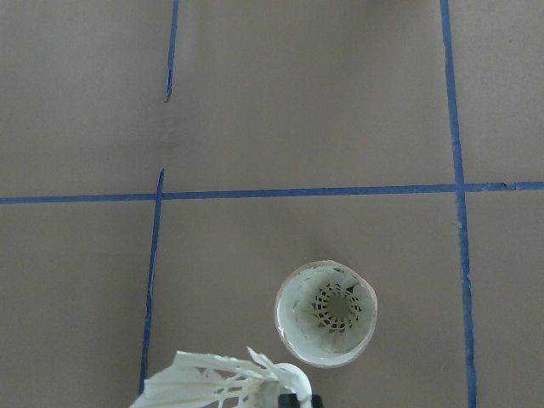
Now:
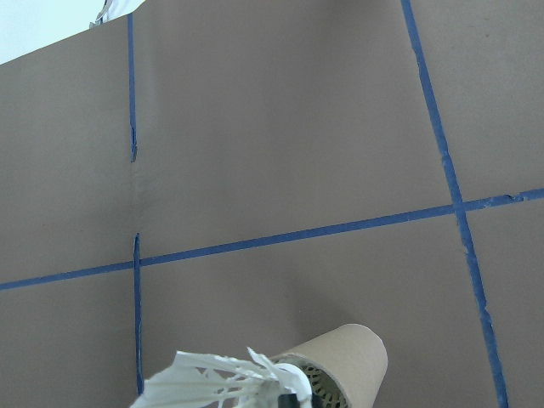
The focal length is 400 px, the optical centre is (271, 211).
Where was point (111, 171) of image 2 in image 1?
[144, 108]
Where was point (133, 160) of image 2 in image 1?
[166, 100]
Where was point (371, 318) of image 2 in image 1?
[369, 271]
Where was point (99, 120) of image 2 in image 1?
[137, 57]
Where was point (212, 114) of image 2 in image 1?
[249, 70]
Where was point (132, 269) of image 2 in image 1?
[153, 201]
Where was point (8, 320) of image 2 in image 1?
[25, 232]
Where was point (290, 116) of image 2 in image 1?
[322, 84]
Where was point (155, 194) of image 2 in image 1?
[185, 136]
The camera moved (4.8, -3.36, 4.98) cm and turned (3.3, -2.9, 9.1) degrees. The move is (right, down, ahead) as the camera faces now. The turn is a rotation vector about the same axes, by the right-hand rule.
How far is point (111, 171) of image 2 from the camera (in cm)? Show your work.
Match in image 1: (144, 108)
Lens distortion: small
Corrected for the turn = (144, 108) rotated by (-3.3, 2.9, -9.1) degrees = (155, 153)
Parallax in x = 155 − 111 = 44 px
Pixels from centre = 155 − 271 = -116 px
Depth = (focal length × move right − pixels from centre × move ahead) ÷ parallax = (400 × 4.8 − (-116) × 4.98) ÷ 44 = (1920 − (-577.68)) ÷ 44 = 2497.68 ÷ 44 = 56.8 cm
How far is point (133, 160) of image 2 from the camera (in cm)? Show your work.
Match in image 1: (166, 100)
Lens distortion: small
Corrected for the turn = (166, 100) rotated by (-3.3, 2.9, -9.1) degrees = (175, 141)
Parallax in x = 175 − 133 = 42 px
Pixels from centre = 175 − 271 = -96 px
Depth = (focal length × move right − pixels from centre × move ahead) ÷ parallax = (400 × 4.8 − (-96) × 4.98) ÷ 42 = (1920 − (-478.08)) ÷ 42 = 2398.08 ÷ 42 = 57.1 cm
